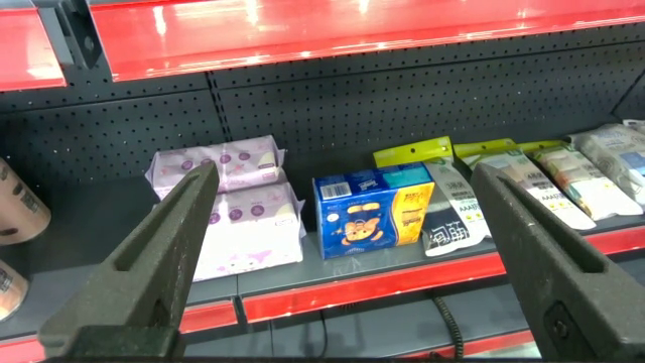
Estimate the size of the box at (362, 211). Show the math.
Actual size: about 16.1 cm
Opposite edges: (317, 219), (428, 201)
Apparent size = sqrt((428 - 317)^2 + (219 - 201)^2) = 112 px
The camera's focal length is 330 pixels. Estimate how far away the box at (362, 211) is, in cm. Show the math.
Distance from the camera = focal length * actual size / apparent size = 330 * 16.1 / 112 = 47.4 cm
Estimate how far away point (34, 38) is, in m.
0.188
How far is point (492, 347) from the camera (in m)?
0.851
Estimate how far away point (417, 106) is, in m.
0.693
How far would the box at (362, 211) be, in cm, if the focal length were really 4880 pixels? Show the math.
Distance from the camera = focal length * actual size / apparent size = 4880 * 16.1 / 112 = 701.5 cm
